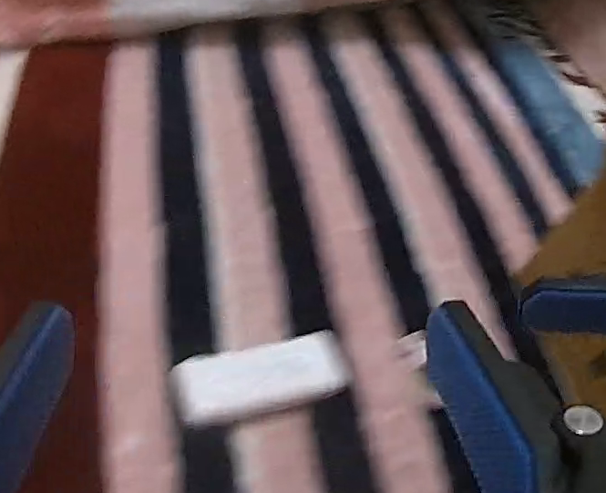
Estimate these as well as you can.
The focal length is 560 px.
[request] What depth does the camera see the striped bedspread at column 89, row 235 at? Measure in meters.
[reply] 0.310
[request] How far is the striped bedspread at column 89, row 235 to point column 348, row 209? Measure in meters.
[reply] 0.170
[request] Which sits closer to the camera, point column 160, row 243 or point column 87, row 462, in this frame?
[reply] point column 87, row 462
